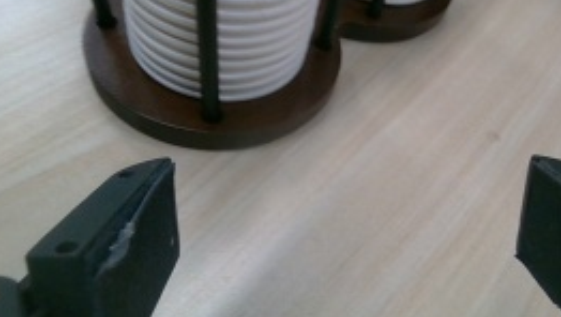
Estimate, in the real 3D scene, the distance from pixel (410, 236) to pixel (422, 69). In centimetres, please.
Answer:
The distance is about 9.4 centimetres.
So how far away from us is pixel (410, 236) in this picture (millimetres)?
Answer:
167 millimetres from the camera.
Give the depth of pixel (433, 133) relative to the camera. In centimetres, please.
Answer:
Around 19.9 centimetres.
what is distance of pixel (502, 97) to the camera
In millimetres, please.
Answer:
Close to 221 millimetres.
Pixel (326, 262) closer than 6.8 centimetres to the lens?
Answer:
no
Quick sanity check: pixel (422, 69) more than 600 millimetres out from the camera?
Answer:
no
